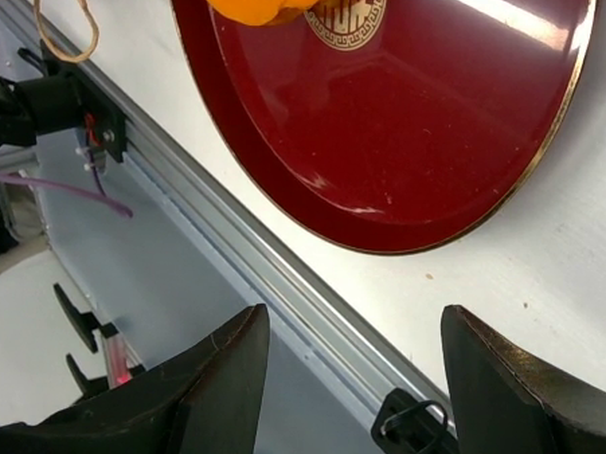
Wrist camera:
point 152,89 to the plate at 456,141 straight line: 352 mm
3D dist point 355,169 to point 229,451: 242 mm
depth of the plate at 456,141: 261 mm
